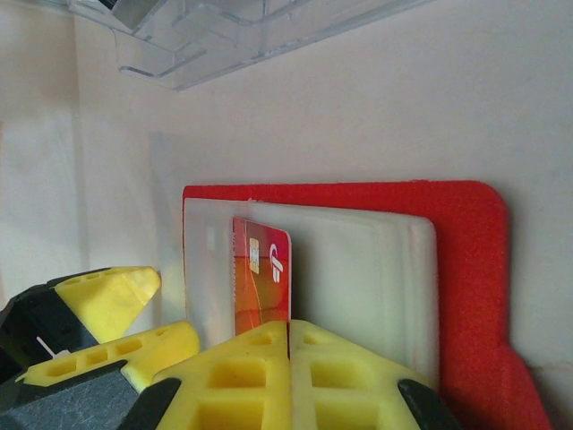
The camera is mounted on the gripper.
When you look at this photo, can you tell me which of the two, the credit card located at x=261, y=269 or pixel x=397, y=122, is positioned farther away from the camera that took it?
The credit card located at x=261, y=269.
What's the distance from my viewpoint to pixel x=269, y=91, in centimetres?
Approx. 12.2 centimetres.
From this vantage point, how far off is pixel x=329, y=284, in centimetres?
Approx. 9.1 centimetres.
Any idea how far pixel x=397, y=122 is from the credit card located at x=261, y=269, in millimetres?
Approx. 62 millimetres.
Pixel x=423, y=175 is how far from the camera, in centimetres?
Approx. 7.5 centimetres.
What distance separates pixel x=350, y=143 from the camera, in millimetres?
Approx. 91 millimetres.
